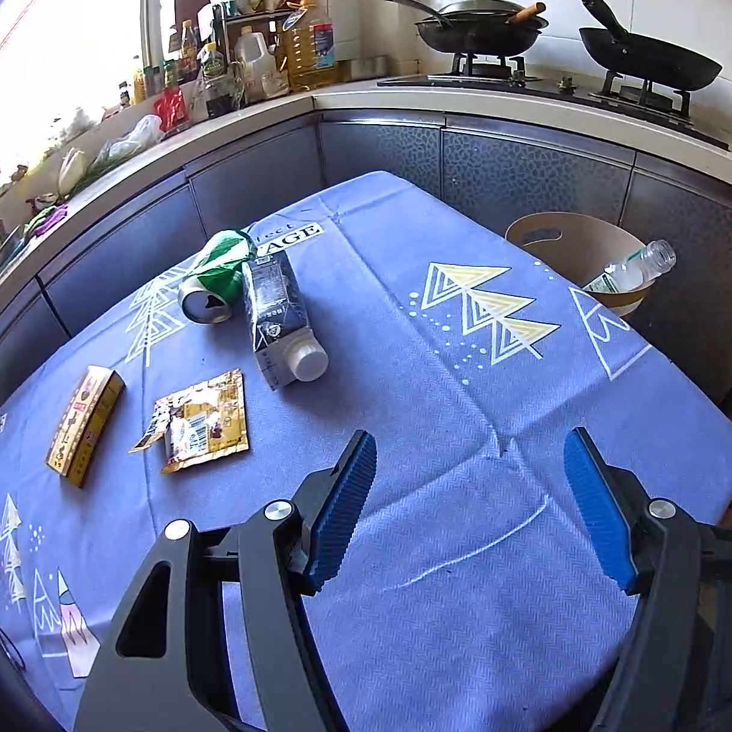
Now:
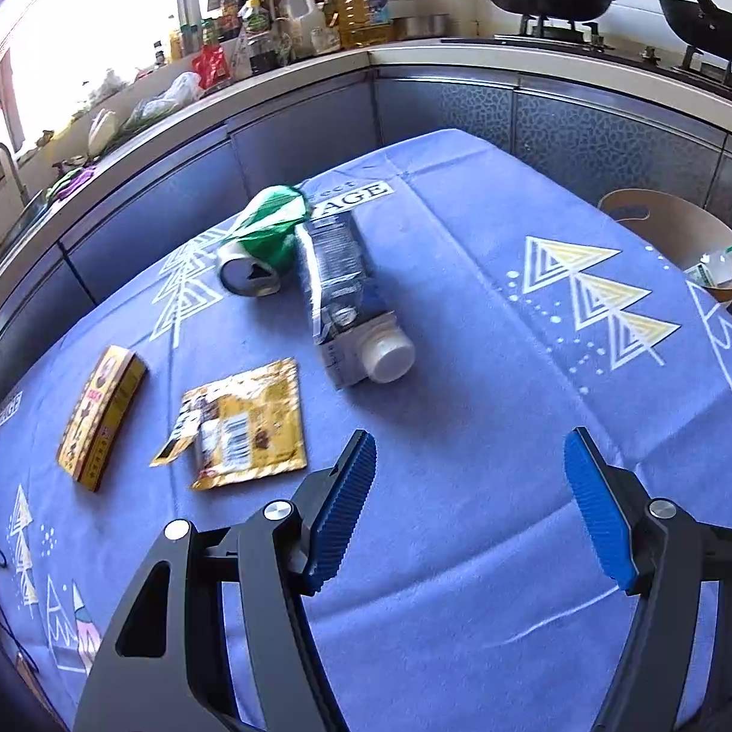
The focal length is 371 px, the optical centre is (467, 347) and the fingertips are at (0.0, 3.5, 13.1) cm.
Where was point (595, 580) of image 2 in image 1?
[475, 534]
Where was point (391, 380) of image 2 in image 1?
[311, 379]
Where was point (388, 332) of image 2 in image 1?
[306, 342]
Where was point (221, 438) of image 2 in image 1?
[184, 433]
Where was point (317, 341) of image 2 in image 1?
[254, 351]
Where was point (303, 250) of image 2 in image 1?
[246, 283]
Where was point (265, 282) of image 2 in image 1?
[219, 311]
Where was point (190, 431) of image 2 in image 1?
[160, 429]
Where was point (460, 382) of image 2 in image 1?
[364, 380]
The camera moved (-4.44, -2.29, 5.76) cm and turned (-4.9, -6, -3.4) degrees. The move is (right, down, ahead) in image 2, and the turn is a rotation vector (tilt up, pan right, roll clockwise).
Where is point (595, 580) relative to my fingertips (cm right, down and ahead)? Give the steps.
Match in image 1: (475, 534)
Lens distortion: too large to triangulate
Estimated depth ≈ 15.4 cm
Right of the camera ≈ 6.5 cm
Down from the camera ≈ 11.9 cm
From the fingertips = (right, down, depth) - fingertips = (6.5, 11.9, 15.4) - (0.0, 3.5, 13.1) = (6.5, 8.4, 2.3) cm
Between the fingers? no
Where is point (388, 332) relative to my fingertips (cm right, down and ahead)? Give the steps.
Match in image 1: (306, 342)
Lens distortion: too large to triangulate
Estimated depth ≈ 19.6 cm
Right of the camera = (x - centre x) · depth / focal length = (388 - 467) · 19.6 / 371 = -4.2 cm
Down from the camera = (y - centre y) · depth / focal length = (332 - 347) · 19.6 / 371 = -0.8 cm
From the fingertips = (right, down, depth) - fingertips = (-4.2, -0.8, 19.6) - (0.0, 3.5, 13.1) = (-4.2, -4.3, 6.5) cm
Between the fingers? no
